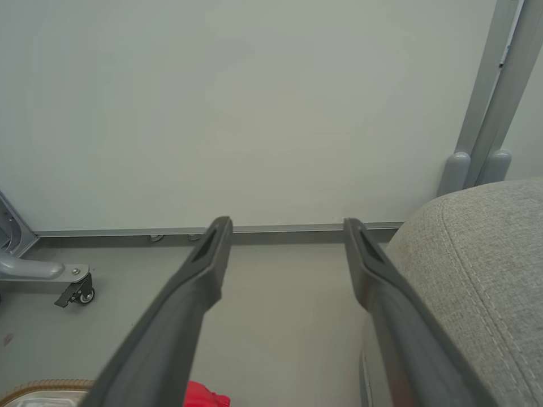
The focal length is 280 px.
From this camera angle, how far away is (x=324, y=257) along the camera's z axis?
1.984ft

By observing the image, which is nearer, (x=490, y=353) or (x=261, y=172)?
(x=490, y=353)

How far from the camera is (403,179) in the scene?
19.87 inches

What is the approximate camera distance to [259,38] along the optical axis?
0.388 metres

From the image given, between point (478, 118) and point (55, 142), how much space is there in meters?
0.743

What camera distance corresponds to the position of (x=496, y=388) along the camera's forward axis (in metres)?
0.131

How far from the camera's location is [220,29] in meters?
0.385

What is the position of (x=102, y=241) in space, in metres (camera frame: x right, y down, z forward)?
(-0.445, 0.100, 0.733)

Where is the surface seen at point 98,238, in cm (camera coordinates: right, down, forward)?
(-46.5, 9.6, 74.6)

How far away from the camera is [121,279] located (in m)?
0.624

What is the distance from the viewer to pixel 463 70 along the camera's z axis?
0.389 m

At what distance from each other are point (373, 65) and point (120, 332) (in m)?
0.634

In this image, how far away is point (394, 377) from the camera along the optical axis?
63 mm

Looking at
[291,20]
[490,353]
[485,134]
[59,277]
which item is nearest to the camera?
[490,353]

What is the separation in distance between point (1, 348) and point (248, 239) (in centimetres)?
52.7

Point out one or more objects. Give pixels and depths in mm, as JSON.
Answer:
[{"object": "seat", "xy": [538, 271], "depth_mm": 154}, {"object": "caster", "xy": [77, 288], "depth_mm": 551}]

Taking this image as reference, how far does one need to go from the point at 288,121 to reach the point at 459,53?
262mm

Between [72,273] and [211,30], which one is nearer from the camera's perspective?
[211,30]
